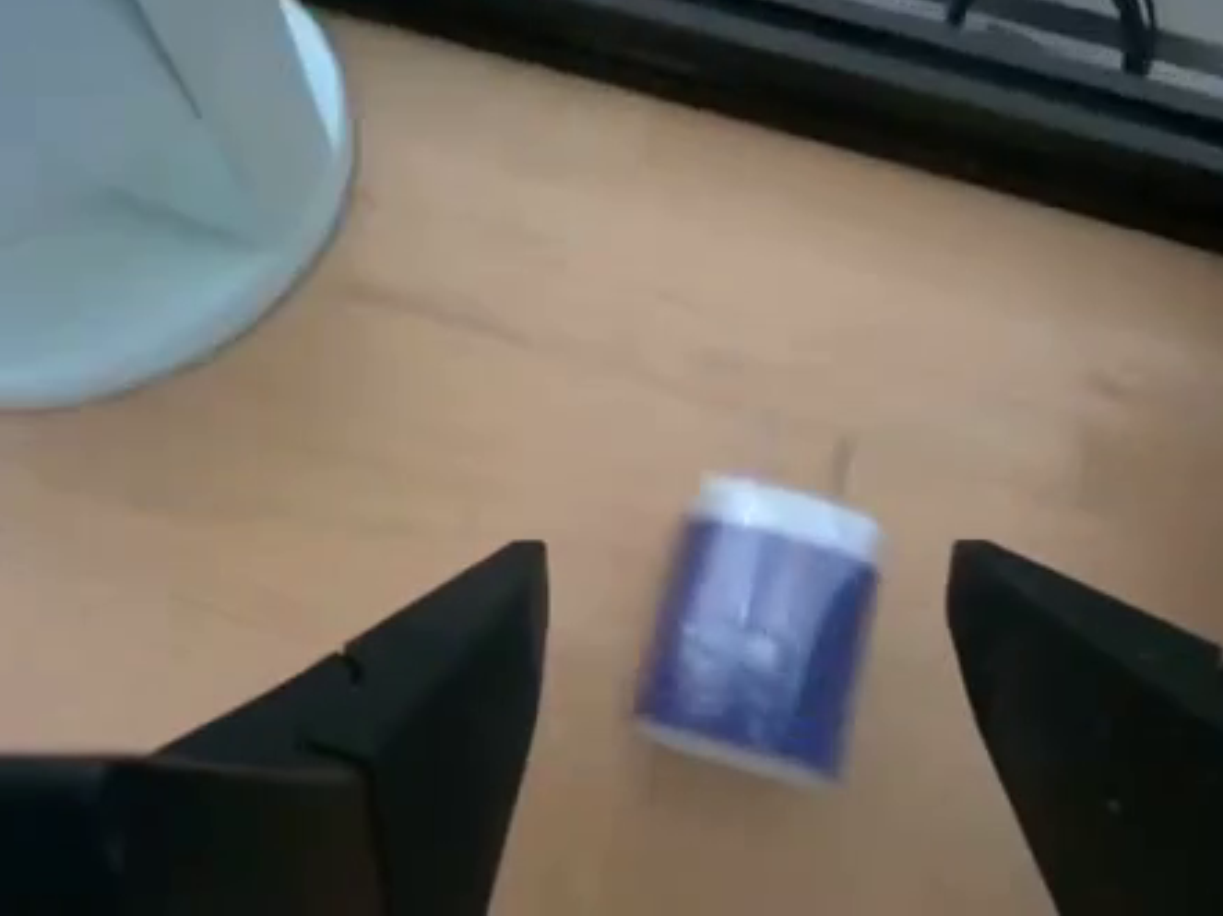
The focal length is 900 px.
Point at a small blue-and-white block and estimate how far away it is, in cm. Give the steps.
Position in the image: (759, 621)
Edges: (733, 764), (792, 488)
Span in pixels = √((792 − 733)² + (764 − 488)²) = 282 px
Real span ≈ 3.8 cm
Distance from the camera = focal length × real span ÷ span in pixels = 900 × 3.8 ÷ 282 = 12.1 cm
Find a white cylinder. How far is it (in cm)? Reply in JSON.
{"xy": [34, 142], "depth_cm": 11.0}
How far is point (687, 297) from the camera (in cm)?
17.5
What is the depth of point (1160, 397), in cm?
17.4
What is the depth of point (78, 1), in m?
0.101
